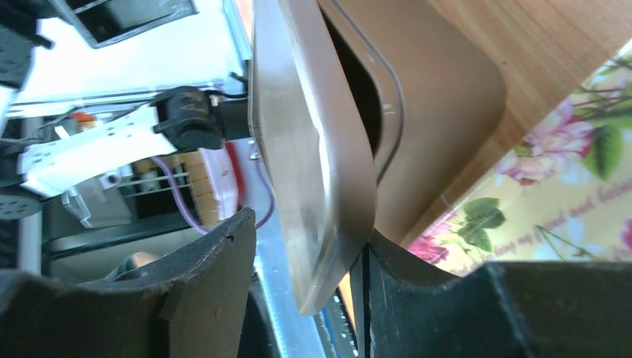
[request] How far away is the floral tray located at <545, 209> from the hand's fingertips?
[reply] Roughly 9.9 cm.
